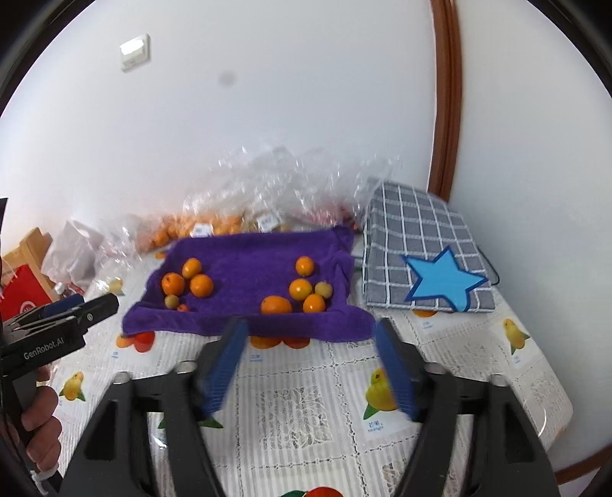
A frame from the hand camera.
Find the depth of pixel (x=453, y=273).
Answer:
0.361 meters.
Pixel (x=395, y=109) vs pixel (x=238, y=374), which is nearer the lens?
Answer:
Pixel (x=238, y=374).
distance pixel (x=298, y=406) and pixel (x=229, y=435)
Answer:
0.090 meters.
